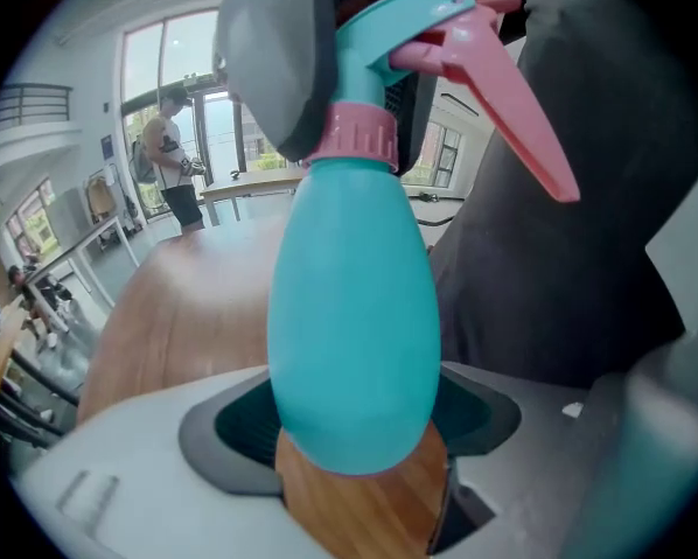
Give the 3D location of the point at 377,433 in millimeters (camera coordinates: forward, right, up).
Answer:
(67, 13, -73)

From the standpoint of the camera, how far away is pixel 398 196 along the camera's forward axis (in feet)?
0.231

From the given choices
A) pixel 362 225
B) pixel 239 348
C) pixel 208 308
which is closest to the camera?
pixel 362 225

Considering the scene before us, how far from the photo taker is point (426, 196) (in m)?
3.923

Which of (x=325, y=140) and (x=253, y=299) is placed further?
(x=253, y=299)

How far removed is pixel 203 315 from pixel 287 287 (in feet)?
0.958

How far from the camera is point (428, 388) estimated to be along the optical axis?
74 millimetres

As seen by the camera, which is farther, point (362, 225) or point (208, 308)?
point (208, 308)

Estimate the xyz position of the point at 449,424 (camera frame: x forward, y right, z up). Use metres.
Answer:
(0.077, 0.058, -0.086)

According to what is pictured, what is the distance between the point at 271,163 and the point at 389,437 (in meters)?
4.439

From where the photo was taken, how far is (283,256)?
75mm

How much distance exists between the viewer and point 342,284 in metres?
0.063

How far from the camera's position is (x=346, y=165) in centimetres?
6.5

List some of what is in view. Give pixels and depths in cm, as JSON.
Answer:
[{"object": "spray bottle", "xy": [353, 325], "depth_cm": 6.2}]

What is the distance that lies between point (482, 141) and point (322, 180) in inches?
248.54

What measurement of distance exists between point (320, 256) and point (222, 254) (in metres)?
0.455

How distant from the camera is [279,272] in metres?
0.076

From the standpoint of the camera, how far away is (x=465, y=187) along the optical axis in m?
4.240
